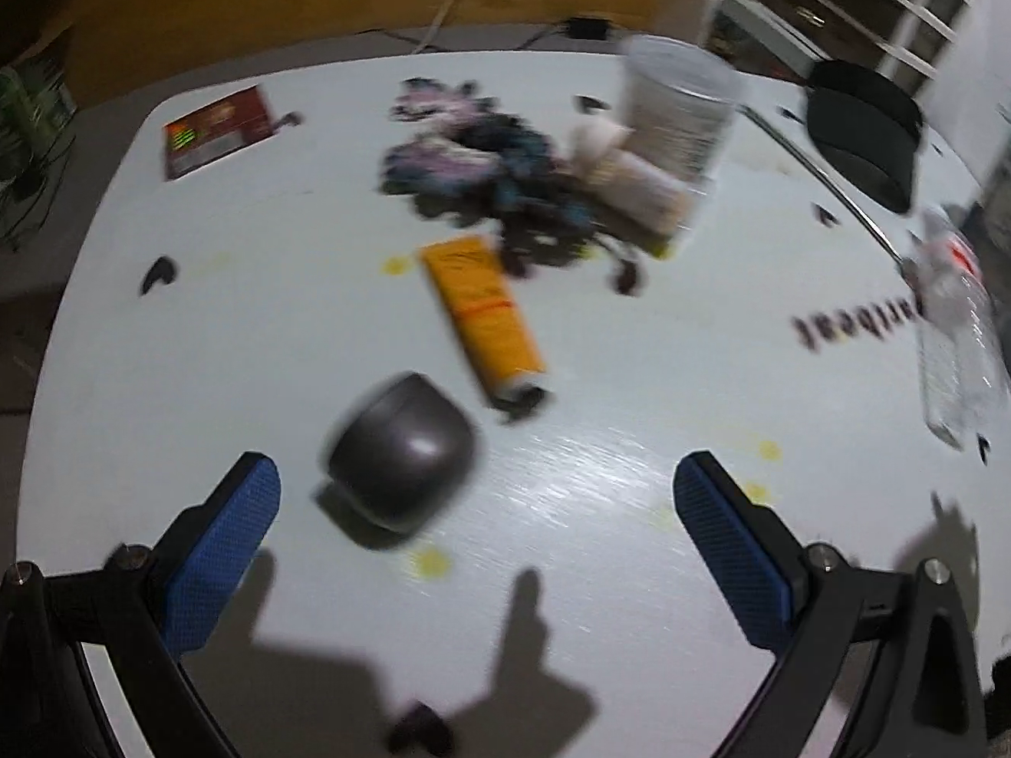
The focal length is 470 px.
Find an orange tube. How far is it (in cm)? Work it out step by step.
Pixel: (482, 317)
Edges: (459, 340), (520, 311)
Size in the image = √((520 − 459)² + (340 − 311)²) = 68 px
Physical size ≈ 3.3 cm
Depth = focal length × physical size / size in the image = 470 × 3.3 / 68 = 22.8 cm
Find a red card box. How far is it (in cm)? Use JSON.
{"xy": [214, 139], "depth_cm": 29.5}
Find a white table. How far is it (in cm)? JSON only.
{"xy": [630, 525], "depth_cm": 18.8}
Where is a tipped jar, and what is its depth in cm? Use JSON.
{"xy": [630, 179], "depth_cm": 25.3}
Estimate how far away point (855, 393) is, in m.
0.223
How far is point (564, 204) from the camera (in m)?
0.256
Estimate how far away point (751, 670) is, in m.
0.145
